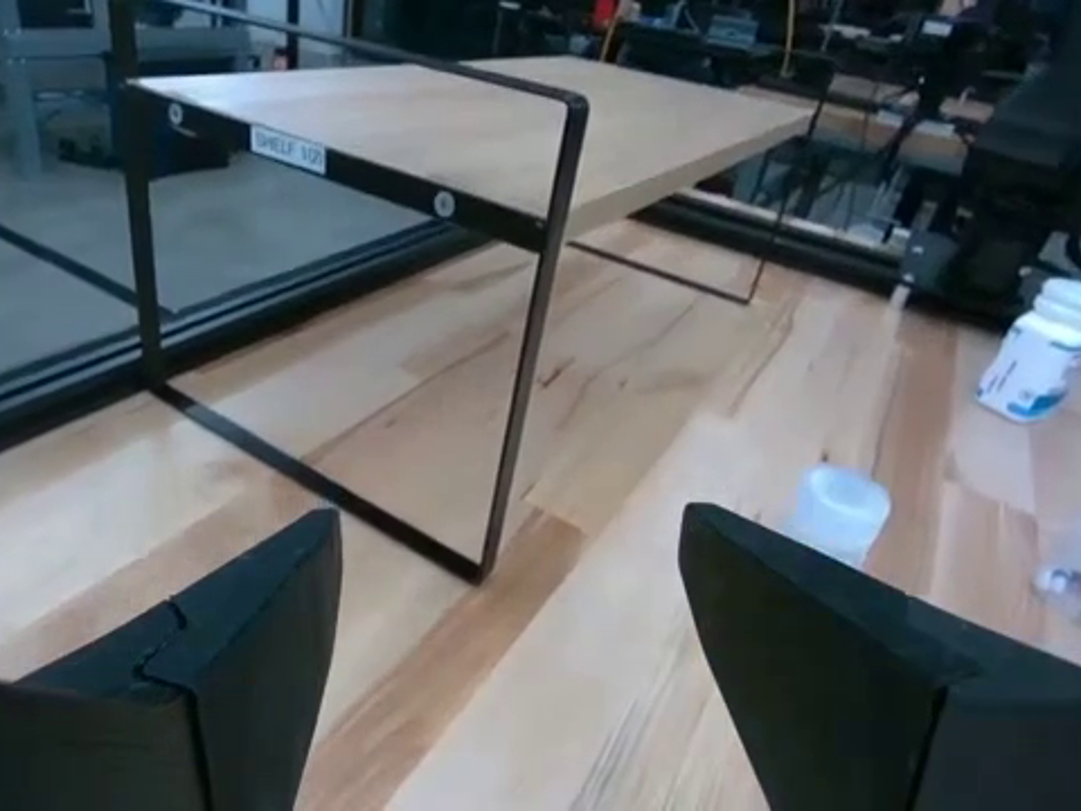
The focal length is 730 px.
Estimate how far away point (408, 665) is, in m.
0.252
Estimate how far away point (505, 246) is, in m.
0.625
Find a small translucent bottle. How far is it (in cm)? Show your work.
Location: (845, 505)
Opposite edges: (801, 494), (880, 530)
Span in pixels = √((880 - 801)² + (530 - 494)²) = 87 px
Actual span ≈ 3.0 cm
Distance = focal length × actual span / span in pixels = 730 × 3.0 / 87 = 25.2 cm
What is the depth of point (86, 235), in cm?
259.6
